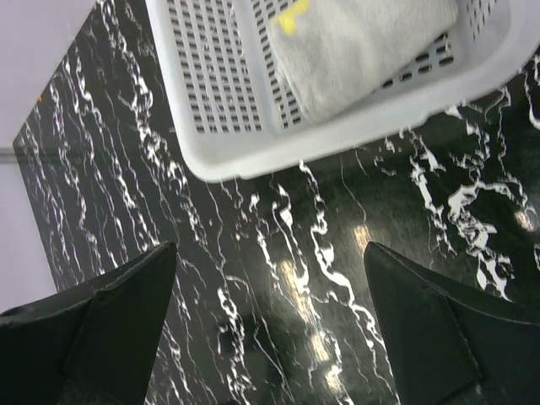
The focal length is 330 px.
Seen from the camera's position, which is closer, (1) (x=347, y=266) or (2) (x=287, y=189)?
(1) (x=347, y=266)

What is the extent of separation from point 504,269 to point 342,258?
0.137m

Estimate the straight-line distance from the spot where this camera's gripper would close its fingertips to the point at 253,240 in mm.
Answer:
256

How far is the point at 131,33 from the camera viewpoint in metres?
0.487

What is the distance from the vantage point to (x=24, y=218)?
2.630 feet

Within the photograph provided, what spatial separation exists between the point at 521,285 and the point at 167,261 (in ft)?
0.877

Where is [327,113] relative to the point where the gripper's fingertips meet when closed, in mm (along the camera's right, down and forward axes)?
(49, -100, 138)

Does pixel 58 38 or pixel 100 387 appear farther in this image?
pixel 58 38

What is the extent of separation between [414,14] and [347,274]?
23.2 cm

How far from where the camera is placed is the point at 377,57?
0.245m

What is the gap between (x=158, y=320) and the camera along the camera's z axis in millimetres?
124

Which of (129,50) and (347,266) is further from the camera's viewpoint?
(129,50)

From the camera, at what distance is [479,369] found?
0.218 ft

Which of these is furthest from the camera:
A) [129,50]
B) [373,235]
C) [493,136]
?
[129,50]

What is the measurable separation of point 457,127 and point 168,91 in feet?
0.818

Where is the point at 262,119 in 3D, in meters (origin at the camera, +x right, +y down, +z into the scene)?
(-0.011, -0.093, 0.354)

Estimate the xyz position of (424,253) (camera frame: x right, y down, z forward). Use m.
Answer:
(0.134, 0.042, 0.291)

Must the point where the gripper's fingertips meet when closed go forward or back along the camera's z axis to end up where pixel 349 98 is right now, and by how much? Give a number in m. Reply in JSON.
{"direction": "forward", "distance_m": 0.124}

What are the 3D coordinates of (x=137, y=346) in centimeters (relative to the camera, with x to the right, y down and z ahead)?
(-4.4, 4.5, 10.6)

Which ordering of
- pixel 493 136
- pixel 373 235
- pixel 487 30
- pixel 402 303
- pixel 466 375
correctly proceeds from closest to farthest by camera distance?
pixel 466 375 < pixel 402 303 < pixel 487 30 < pixel 493 136 < pixel 373 235

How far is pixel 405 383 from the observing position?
104mm

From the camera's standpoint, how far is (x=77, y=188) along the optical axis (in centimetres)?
64.3

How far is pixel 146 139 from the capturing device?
49.9cm

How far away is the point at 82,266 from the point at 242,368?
43.1 cm

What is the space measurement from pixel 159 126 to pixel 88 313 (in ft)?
1.446

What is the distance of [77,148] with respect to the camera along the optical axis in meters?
0.623

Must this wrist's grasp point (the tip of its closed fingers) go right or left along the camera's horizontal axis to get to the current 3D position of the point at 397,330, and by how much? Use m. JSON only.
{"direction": "right", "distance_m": 0.043}
